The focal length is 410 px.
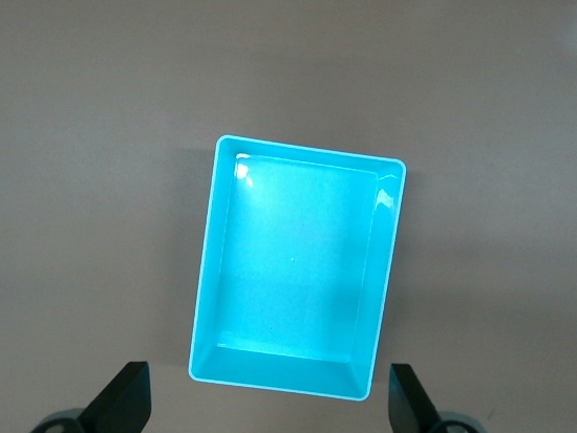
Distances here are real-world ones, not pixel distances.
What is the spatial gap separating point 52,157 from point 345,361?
542 millimetres

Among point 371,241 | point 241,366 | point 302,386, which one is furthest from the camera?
point 371,241

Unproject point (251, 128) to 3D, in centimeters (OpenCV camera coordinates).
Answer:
(-5.5, -13.1, 61.4)

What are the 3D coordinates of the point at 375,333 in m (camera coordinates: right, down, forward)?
(0.116, 0.157, 0.535)

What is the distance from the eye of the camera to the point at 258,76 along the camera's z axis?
0.610m

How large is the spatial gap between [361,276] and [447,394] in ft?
0.793

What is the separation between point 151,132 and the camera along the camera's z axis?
0.611 m

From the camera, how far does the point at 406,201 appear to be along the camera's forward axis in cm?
62.1

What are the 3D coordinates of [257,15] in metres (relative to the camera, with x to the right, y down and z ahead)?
(-0.045, -0.295, 0.607)

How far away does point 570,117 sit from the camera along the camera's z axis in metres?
0.620

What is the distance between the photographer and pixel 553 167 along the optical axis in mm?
623

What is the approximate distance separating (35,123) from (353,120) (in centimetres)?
47.1

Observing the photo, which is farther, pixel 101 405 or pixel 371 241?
pixel 371 241

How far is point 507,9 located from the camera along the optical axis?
61.2 cm

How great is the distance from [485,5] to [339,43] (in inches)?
8.92

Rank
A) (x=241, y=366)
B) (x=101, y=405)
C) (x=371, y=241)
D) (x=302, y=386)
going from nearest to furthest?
1. (x=101, y=405)
2. (x=302, y=386)
3. (x=241, y=366)
4. (x=371, y=241)

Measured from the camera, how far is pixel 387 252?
0.540 m

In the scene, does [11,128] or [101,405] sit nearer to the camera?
[101,405]

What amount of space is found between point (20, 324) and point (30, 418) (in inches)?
5.98

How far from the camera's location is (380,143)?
0.617 meters

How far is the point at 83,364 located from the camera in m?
0.624

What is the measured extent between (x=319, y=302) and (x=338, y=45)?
1.273 feet
